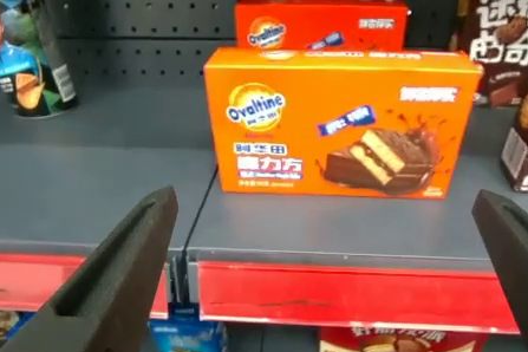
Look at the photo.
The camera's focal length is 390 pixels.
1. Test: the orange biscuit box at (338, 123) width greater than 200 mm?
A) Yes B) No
B
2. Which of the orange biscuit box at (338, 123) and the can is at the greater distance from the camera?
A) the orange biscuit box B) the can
B
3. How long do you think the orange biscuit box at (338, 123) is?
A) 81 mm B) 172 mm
B
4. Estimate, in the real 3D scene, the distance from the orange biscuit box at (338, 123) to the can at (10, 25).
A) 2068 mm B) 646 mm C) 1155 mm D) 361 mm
D
